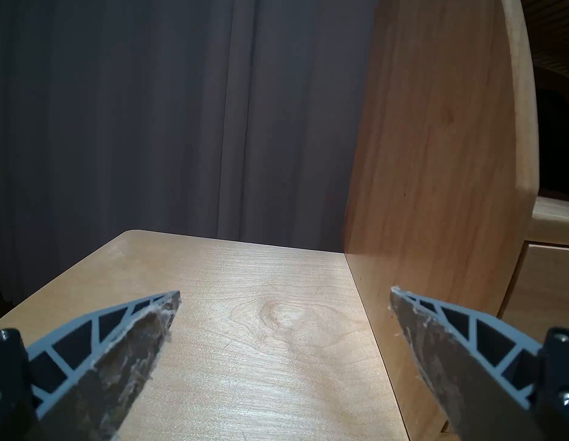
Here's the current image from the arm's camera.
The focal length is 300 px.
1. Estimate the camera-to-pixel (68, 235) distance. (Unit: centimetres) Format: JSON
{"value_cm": 105.9}
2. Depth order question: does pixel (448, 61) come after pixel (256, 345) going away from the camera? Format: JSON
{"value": false}
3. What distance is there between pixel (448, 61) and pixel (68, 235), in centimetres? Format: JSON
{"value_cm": 129.8}
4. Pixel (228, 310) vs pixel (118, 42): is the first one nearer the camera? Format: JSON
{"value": true}
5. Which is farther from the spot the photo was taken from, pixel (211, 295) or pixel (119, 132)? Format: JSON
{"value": "pixel (119, 132)"}
